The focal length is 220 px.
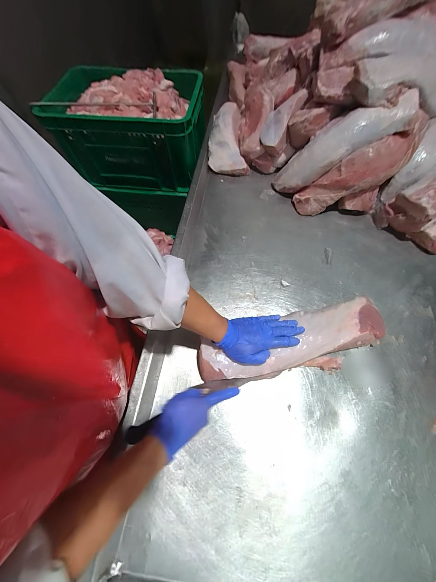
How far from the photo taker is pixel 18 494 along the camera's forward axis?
0.537 ft

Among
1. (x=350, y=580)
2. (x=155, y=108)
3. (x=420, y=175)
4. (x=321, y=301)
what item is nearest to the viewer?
(x=350, y=580)

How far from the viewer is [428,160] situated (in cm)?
64.7

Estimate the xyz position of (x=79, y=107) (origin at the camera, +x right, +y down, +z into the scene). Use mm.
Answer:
(-462, -614, 729)

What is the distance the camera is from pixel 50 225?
21.0 cm

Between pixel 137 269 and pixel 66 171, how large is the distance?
131 millimetres

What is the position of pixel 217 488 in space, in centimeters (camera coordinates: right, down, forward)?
(-0.2, 36.6, 40.4)

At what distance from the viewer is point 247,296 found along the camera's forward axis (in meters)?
0.593

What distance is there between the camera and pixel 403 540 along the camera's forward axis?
14.40 inches

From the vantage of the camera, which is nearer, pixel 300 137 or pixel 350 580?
pixel 350 580

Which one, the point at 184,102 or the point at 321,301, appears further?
the point at 184,102

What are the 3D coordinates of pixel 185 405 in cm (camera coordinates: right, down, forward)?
(-5.6, 19.5, 37.2)

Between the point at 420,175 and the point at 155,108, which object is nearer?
the point at 420,175

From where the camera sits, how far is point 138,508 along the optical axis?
38.4 cm

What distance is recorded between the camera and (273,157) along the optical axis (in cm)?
78.4

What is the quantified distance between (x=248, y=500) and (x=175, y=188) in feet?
3.158

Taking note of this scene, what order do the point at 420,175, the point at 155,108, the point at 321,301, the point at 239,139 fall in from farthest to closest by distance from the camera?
the point at 239,139
the point at 155,108
the point at 420,175
the point at 321,301

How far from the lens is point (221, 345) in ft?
1.442

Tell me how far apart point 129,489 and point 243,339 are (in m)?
0.277

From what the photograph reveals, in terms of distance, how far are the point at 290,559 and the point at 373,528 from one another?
6.01 inches

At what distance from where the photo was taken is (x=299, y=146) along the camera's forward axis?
769 mm

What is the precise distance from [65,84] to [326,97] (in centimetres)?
98.1

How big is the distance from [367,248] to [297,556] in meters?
0.732
